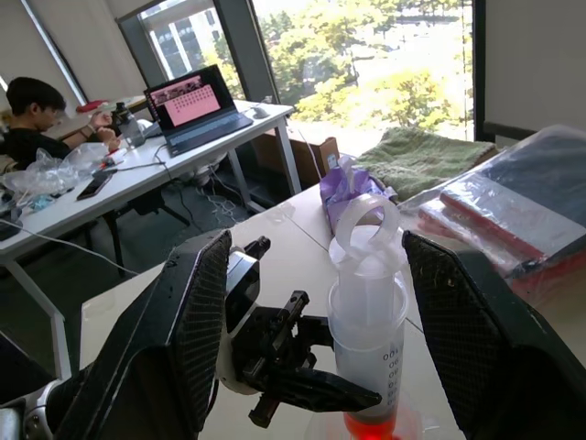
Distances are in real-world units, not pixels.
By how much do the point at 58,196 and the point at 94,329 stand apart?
98.2 cm

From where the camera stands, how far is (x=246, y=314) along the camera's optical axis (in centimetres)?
24.1

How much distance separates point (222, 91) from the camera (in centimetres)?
148.6

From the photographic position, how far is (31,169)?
1461 mm

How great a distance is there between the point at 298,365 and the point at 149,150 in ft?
4.620

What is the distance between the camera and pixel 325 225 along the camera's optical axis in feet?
2.022

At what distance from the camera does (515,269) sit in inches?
14.89

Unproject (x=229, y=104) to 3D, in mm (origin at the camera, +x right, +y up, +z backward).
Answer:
(-237, 475, -1505)

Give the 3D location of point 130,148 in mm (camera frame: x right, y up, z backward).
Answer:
(-686, 316, -1595)

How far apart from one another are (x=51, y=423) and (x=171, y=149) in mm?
1184

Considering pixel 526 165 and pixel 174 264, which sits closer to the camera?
pixel 174 264

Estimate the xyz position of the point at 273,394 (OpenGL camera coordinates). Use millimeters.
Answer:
(-8, -108, -224)

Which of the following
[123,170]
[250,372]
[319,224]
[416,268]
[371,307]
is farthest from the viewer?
[123,170]

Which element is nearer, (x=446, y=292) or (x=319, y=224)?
(x=446, y=292)

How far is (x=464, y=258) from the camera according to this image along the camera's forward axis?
75mm

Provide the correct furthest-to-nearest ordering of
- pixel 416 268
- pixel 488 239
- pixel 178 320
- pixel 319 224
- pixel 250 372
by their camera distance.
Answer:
pixel 319 224, pixel 488 239, pixel 250 372, pixel 416 268, pixel 178 320

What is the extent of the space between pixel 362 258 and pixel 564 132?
1.747 feet

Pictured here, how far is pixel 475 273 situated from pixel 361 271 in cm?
7.5

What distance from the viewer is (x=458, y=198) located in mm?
461

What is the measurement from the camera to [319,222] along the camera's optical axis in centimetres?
62.8

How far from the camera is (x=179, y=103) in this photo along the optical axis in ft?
4.814

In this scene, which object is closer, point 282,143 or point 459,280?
point 459,280

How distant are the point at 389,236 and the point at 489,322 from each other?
7.0cm
